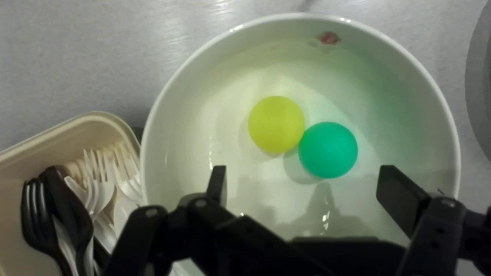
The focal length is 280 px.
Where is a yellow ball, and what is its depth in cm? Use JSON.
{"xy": [276, 124], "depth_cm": 19.2}
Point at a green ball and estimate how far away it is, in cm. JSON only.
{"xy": [328, 150], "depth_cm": 18.7}
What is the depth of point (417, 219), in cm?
12.4
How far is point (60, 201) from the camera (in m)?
0.230
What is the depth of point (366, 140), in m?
0.200
